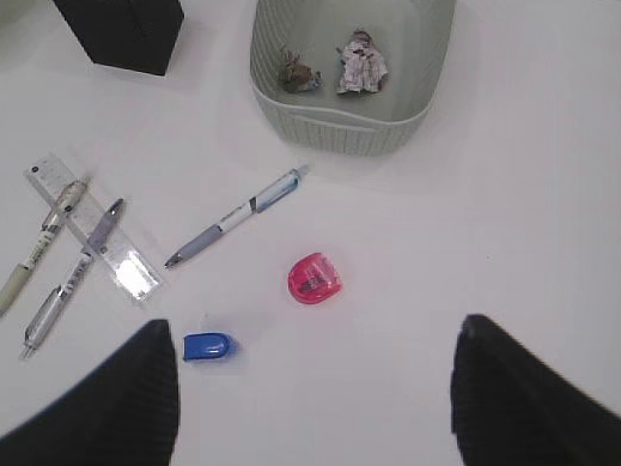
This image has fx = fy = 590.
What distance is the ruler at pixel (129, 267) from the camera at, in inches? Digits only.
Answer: 19.7
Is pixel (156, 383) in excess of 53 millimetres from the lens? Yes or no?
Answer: yes
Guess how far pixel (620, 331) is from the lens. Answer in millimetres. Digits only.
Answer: 480
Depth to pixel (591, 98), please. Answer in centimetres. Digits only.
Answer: 54.2
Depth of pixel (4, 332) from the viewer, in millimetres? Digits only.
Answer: 490
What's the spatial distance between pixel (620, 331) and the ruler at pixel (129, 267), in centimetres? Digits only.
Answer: 40.7
